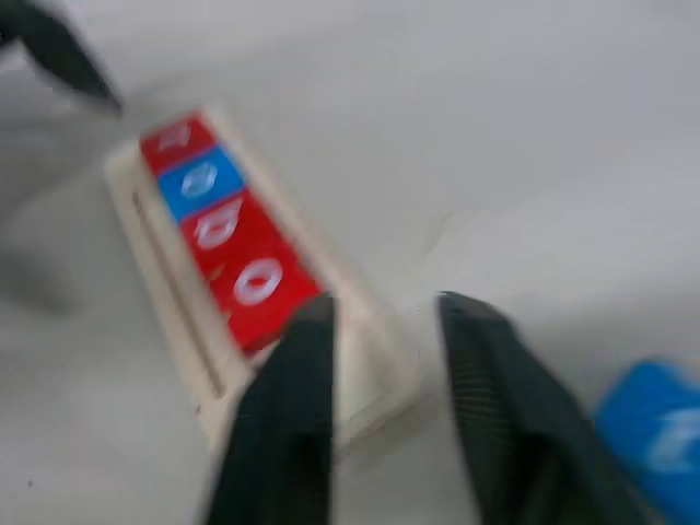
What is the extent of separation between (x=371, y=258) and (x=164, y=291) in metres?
0.074

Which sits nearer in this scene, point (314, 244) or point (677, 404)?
point (677, 404)

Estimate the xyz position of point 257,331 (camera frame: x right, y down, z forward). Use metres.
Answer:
(-0.027, 0.022, 0.133)

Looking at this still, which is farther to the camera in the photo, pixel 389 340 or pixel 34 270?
pixel 34 270

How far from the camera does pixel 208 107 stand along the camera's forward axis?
0.220m

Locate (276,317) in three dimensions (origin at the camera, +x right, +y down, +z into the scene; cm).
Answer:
(-2.1, 1.8, 13.5)

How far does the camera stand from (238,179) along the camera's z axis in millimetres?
174

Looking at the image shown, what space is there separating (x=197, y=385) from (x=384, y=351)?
0.058 metres

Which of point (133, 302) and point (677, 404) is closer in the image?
point (677, 404)

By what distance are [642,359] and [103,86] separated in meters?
0.186

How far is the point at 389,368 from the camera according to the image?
0.121m

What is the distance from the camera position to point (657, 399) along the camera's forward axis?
9.9 centimetres

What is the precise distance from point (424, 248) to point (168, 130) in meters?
0.133

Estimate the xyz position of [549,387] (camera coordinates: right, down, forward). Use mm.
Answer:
(31, 19, 66)

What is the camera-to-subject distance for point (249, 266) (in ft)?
0.486

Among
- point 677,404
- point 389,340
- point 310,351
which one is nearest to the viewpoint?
point 310,351

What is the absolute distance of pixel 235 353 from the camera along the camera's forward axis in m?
0.133

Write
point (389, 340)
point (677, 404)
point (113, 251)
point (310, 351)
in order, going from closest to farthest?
point (310, 351) → point (677, 404) → point (389, 340) → point (113, 251)

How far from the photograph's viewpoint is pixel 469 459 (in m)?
0.080

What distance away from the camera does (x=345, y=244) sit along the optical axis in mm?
155

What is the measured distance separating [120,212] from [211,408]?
0.331 feet

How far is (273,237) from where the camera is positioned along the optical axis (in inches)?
6.06

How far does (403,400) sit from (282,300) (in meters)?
0.048
